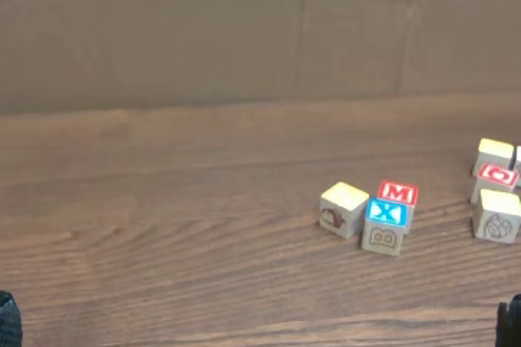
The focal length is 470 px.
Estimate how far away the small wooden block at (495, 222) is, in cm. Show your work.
True size: about 4.0 cm
Edge pixels: (492, 240), (502, 193)
Size in the image = sqrt((502 - 492)^2 + (240 - 193)^2) = 48 px
Distance = focal length * true size / size in the image = 470 * 4.0 / 48 = 39.2 cm
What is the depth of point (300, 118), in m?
0.593
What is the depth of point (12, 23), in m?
0.558
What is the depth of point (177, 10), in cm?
57.5
